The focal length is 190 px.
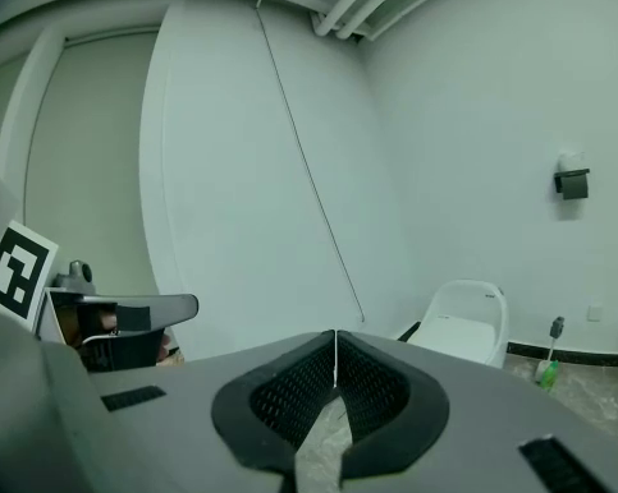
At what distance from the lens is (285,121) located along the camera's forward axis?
0.923 metres

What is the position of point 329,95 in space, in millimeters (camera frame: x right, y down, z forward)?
(106, -989, 1060)

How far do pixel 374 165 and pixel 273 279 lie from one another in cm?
99.9

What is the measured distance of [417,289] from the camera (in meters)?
1.396

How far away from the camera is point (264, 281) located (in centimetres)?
86.4

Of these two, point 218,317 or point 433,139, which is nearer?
point 218,317

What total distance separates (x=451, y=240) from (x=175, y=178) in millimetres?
1545

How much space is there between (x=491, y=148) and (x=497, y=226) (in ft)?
1.483

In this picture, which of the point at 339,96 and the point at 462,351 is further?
the point at 339,96

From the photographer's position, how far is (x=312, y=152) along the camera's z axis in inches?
39.24

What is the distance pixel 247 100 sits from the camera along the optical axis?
826 mm

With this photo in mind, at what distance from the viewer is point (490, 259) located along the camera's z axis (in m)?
0.870

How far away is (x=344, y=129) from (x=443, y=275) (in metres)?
1.222

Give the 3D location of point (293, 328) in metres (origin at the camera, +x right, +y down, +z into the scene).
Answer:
(-0.081, 0.402, 0.918)

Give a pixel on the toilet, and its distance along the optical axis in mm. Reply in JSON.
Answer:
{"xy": [467, 318], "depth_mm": 770}

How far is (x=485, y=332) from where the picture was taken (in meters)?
0.621

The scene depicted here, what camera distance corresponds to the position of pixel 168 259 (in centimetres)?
68.6

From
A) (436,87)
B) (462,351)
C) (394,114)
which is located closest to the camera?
(462,351)
